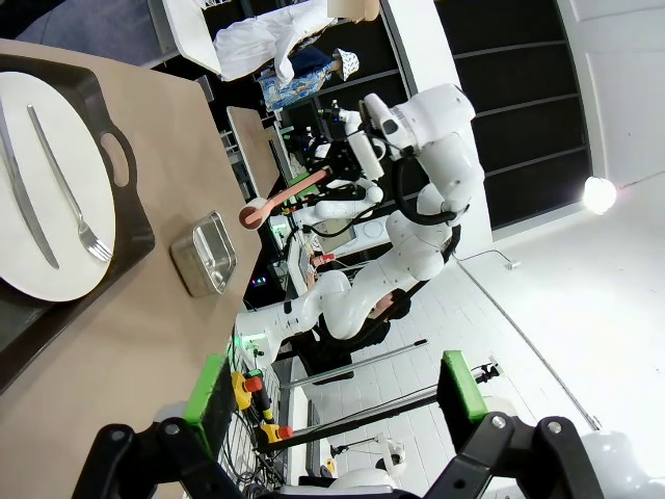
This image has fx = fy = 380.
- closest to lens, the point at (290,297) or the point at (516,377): point at (290,297)
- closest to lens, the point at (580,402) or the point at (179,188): point at (179,188)
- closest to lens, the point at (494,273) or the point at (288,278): point at (288,278)
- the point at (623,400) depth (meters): 2.12
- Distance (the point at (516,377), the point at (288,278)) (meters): 2.13
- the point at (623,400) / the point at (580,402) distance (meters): 0.38
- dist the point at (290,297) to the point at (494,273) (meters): 3.01
